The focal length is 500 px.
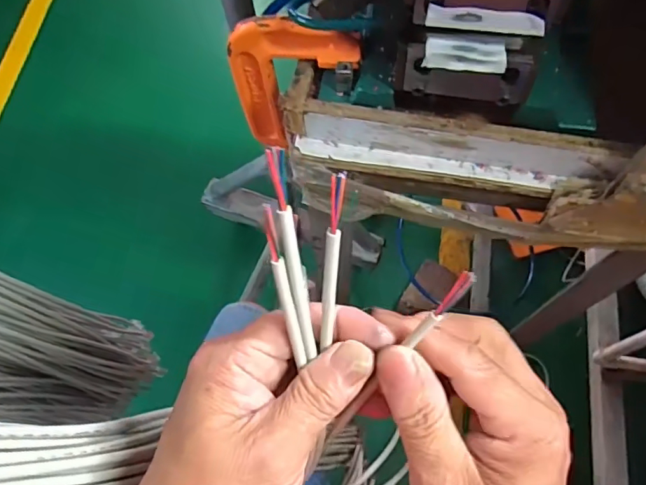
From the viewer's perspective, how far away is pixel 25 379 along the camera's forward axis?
19.90 inches

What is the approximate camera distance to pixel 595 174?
320 mm

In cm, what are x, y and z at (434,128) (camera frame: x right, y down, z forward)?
(7.1, -7.3, 31.7)

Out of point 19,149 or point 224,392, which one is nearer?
point 224,392

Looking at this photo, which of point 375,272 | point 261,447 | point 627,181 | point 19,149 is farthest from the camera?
point 19,149

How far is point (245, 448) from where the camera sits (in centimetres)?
19.7

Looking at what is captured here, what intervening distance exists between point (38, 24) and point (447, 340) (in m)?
1.562

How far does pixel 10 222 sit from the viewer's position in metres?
1.287

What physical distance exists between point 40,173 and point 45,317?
980 millimetres

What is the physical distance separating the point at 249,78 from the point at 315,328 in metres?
0.220

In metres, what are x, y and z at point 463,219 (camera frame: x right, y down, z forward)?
(0.098, -0.016, 0.349)

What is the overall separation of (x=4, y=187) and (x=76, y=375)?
0.941 m

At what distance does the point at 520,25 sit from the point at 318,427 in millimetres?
218

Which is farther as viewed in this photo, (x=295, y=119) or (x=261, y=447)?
(x=295, y=119)

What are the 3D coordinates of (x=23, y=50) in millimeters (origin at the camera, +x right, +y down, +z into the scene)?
(-800, -513, 1357)

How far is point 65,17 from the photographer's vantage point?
1.409m

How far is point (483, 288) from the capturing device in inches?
35.57

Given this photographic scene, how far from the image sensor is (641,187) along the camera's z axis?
29.2cm

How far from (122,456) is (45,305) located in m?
0.315

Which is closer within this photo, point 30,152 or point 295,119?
point 295,119

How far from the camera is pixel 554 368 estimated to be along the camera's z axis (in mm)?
1054

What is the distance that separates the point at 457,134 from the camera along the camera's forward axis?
0.317 meters

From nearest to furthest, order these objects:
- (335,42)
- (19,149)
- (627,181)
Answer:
(627,181)
(335,42)
(19,149)
